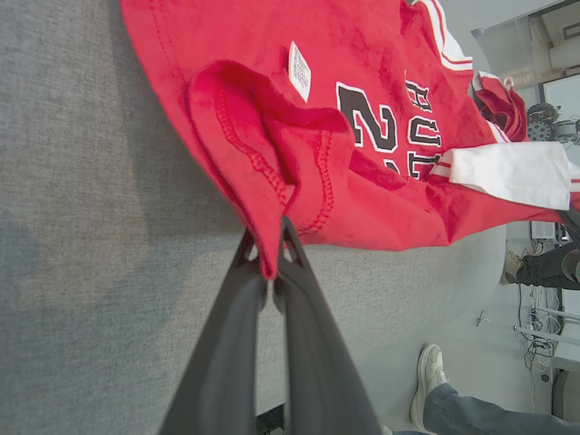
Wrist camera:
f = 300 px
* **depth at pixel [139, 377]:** 13 cm
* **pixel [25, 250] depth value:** 9 cm
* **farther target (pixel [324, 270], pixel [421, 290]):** pixel [421, 290]
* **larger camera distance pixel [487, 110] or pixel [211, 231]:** pixel [487, 110]
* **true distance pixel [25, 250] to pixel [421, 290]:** 33 cm
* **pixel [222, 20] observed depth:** 14 cm
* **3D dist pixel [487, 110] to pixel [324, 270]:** 36 cm
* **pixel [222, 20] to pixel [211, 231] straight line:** 11 cm
